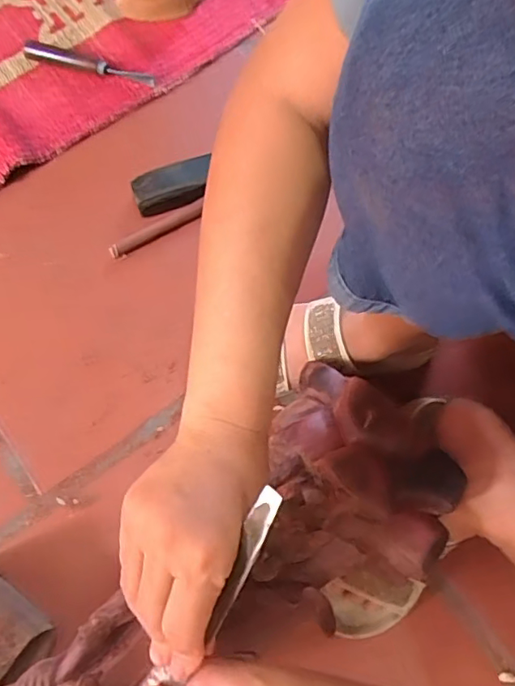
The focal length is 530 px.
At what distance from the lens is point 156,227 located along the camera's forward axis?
23.49 inches

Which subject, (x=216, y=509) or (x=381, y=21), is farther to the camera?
(x=216, y=509)

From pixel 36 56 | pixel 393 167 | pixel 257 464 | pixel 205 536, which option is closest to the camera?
pixel 393 167

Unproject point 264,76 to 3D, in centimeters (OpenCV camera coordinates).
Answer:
(0.2, -14.1, 29.1)

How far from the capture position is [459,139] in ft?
0.506

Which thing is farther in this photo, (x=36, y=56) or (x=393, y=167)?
(x=36, y=56)

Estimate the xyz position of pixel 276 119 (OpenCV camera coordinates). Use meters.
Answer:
(0.009, -0.120, 0.295)

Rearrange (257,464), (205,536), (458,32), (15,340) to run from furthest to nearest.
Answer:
(15,340) → (257,464) → (205,536) → (458,32)

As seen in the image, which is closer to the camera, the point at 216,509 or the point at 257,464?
the point at 216,509

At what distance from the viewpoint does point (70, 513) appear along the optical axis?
50.3 centimetres

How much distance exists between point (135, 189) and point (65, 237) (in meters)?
0.098

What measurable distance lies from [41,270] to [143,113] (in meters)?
0.241

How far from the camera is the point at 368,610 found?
46.4 centimetres

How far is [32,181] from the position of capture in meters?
0.611

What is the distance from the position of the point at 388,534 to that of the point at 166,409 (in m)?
0.261

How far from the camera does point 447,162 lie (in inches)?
6.38

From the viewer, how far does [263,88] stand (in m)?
0.292

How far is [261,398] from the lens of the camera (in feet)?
0.982

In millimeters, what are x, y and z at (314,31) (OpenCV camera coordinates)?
(27, -154, 275)

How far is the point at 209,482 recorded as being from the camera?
268 millimetres

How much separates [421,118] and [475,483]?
336mm

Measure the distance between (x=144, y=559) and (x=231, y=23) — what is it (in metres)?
0.688

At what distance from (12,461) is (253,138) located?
40.2 centimetres
